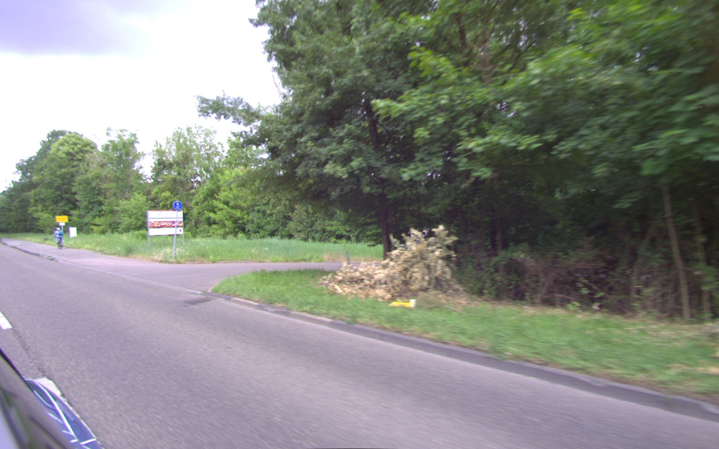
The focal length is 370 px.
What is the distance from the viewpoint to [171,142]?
6446 cm

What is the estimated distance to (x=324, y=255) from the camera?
69.5 ft

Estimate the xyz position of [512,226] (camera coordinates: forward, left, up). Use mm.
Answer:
(9356, -3957, -88)

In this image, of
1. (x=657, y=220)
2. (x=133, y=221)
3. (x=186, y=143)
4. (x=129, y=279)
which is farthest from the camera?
(x=186, y=143)

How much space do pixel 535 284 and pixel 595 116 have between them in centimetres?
353

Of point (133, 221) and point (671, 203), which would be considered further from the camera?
point (133, 221)

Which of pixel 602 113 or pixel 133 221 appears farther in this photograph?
pixel 133 221

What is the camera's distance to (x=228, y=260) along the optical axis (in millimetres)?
18994

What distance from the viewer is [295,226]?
35.2m

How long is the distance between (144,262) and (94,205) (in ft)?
200

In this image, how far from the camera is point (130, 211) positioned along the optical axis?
5395cm

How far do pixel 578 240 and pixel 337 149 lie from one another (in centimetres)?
544

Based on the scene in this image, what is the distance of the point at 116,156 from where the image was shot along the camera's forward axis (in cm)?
6143

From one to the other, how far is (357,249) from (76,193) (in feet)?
262

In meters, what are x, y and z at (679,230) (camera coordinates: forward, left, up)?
(6.95, -6.06, -0.13)

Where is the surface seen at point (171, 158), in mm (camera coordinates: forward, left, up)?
(63021, 30775, 10593)

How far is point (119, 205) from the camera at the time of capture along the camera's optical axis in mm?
58924

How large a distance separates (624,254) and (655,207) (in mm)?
1047

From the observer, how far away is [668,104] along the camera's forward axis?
15.8 feet

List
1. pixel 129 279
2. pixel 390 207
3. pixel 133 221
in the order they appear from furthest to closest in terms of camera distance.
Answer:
pixel 133 221, pixel 129 279, pixel 390 207

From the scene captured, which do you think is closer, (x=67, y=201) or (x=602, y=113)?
(x=602, y=113)

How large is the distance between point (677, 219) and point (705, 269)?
2.86 ft

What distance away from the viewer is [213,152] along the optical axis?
2323 inches
